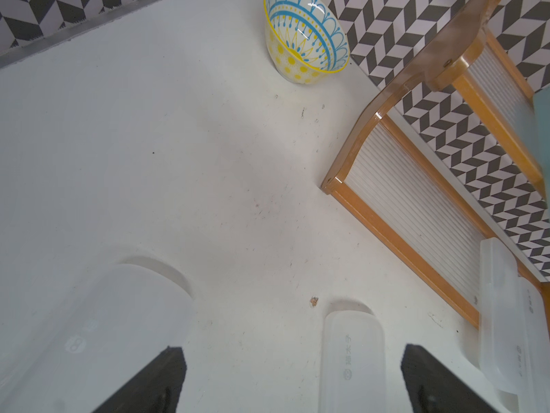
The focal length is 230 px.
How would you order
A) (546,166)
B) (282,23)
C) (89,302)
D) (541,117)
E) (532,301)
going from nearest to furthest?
(89,302) < (546,166) < (541,117) < (282,23) < (532,301)

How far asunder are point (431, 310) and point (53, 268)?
0.429 metres

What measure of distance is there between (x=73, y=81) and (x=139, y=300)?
198mm

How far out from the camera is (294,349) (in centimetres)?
22.4

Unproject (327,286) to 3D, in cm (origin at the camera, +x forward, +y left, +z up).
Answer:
(26.3, -6.2, -8.8)

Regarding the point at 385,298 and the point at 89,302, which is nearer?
the point at 89,302

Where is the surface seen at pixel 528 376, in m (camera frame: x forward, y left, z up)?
(0.301, -0.360, -0.225)

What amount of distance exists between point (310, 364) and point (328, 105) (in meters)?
0.328

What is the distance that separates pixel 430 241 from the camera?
34.8 cm

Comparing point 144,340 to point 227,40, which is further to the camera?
point 227,40

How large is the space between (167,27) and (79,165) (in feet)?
0.621

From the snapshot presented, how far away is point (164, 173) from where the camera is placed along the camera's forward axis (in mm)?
229

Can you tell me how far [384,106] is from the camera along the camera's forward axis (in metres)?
0.292

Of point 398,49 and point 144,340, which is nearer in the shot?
point 144,340

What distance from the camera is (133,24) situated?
0.271 m

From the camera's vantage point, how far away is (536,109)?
254 mm

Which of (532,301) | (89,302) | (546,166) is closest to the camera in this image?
(89,302)

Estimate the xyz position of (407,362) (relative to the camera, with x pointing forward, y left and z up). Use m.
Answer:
(0.086, -0.052, -0.058)

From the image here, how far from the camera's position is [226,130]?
0.896 ft

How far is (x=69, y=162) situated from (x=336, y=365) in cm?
30.8

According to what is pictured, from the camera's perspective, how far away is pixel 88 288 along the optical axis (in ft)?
0.576

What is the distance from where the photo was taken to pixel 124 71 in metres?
0.247

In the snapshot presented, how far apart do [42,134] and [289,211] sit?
0.759 feet
